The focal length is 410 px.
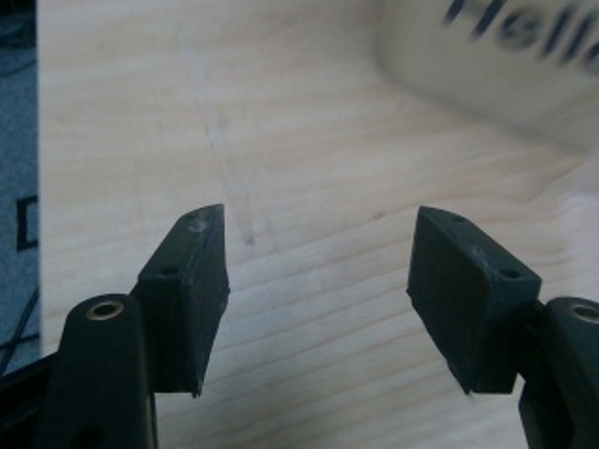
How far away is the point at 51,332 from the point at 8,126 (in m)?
1.118

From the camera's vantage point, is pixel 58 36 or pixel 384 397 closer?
pixel 384 397

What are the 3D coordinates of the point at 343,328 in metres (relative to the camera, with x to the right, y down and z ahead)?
(0.016, 0.038, 0.147)

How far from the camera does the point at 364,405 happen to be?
5.29 inches

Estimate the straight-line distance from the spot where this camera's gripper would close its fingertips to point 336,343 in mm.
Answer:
47

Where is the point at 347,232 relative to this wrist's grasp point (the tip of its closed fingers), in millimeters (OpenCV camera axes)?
(15, -4, 54)

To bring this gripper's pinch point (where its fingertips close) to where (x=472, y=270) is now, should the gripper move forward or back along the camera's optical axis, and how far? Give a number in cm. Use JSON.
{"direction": "back", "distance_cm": 3.3}

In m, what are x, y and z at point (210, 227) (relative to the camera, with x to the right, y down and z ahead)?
(-0.020, 0.001, 0.093)

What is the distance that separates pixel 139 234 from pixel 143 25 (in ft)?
0.465

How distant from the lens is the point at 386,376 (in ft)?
0.457

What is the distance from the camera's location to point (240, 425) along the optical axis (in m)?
0.129

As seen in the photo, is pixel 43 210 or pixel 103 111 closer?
pixel 43 210

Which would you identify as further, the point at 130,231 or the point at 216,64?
the point at 216,64

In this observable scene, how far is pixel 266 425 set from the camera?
0.425 feet

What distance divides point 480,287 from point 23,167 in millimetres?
1110

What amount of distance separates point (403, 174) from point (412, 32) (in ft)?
0.216

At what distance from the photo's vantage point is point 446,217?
98 mm

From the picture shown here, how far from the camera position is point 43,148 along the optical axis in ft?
0.606

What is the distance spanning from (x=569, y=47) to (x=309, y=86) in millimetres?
112

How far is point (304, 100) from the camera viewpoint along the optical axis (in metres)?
0.207

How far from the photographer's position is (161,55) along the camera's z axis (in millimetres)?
220

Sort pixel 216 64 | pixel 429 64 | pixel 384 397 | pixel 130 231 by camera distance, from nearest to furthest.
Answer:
1. pixel 384 397
2. pixel 130 231
3. pixel 429 64
4. pixel 216 64

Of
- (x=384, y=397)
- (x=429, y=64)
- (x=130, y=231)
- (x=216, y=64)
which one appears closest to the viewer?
(x=384, y=397)

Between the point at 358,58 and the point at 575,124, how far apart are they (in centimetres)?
10.9

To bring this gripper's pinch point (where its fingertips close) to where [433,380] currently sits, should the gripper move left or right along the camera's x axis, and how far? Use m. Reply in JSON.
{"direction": "right", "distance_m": 0.041}

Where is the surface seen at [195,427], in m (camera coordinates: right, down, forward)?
(-0.033, 0.065, 0.128)

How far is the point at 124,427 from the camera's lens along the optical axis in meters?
0.048
